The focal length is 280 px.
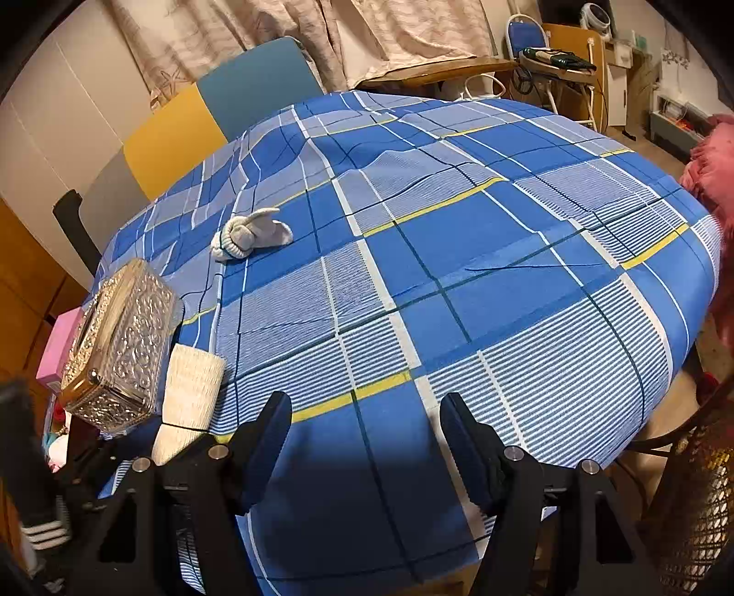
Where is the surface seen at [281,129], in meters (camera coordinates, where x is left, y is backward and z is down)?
(0.176, -0.478, -0.402)

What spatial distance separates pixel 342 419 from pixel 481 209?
213 mm

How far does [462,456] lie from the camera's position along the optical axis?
8.6cm

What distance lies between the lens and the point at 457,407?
0.101 meters

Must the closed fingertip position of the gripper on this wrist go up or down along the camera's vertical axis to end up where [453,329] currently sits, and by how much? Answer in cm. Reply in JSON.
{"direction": "up", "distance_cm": 3.1}

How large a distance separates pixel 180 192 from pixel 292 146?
1.521ft

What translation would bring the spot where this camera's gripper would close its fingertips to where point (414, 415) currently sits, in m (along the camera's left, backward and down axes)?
(-0.027, -0.023, 0.017)

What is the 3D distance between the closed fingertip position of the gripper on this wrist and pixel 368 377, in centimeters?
4.6

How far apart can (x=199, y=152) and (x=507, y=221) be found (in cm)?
100.8

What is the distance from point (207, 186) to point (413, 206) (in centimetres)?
67.1

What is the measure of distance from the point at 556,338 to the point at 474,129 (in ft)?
1.176

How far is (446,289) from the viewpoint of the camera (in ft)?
0.629

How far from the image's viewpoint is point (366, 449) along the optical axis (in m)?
0.150

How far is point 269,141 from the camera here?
490 mm

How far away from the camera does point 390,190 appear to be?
0.293m

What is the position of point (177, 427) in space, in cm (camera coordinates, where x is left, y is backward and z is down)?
(13.9, -16.4, 8.0)

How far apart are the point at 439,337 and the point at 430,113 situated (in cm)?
46.8

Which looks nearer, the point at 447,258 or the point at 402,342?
the point at 402,342

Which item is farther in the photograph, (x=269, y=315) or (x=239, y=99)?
(x=239, y=99)

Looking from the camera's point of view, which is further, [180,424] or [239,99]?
[239,99]

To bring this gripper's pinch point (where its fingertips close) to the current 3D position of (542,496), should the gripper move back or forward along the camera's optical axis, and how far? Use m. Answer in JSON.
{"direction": "back", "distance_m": 0.077}

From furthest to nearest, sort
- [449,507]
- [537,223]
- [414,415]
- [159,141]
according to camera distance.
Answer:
1. [159,141]
2. [537,223]
3. [414,415]
4. [449,507]

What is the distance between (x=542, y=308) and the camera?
15.9 cm

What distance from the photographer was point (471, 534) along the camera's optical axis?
110 mm

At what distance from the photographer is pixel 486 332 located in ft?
0.540

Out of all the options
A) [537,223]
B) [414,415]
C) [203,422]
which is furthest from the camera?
[537,223]

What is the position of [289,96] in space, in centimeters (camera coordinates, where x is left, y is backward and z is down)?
(25.9, -71.3, -76.8)
